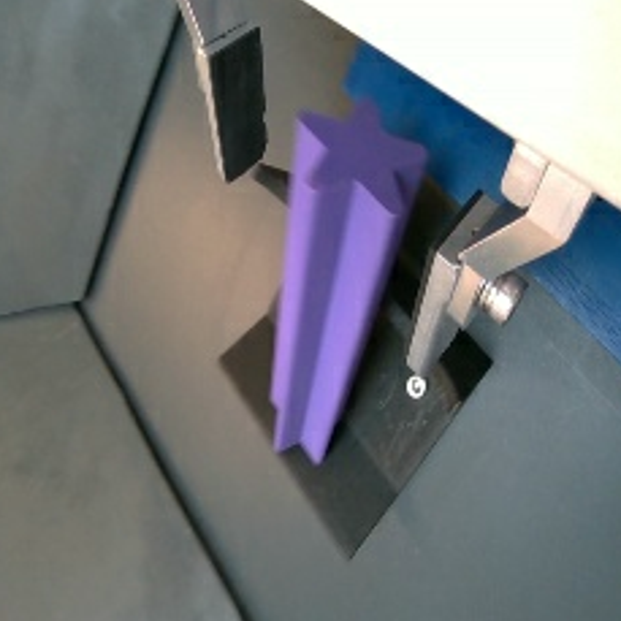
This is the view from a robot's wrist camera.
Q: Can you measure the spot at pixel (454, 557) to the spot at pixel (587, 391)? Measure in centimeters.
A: ~9.7 centimeters.
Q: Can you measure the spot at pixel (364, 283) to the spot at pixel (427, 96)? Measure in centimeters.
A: ~7.8 centimeters.
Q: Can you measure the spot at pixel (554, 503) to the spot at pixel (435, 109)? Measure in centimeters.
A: ~15.3 centimeters.
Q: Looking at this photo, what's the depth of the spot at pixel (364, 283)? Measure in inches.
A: ~5.7 inches.
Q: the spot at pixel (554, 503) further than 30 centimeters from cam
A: No.
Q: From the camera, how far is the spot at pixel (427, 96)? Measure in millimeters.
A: ~181 millimeters.
